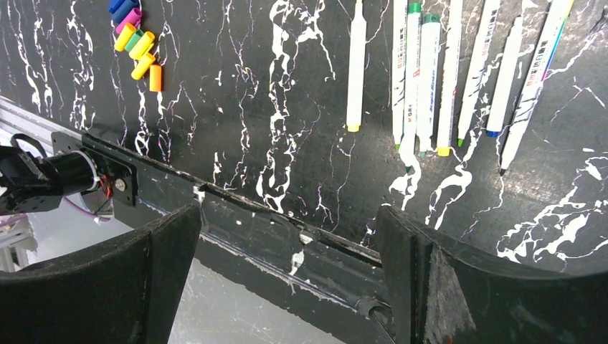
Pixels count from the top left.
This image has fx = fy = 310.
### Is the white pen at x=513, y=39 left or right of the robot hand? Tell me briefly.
My answer: right.

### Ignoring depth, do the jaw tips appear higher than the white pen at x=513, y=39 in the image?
No.

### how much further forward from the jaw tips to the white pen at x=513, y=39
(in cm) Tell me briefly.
12.5 cm in the pointing direction.

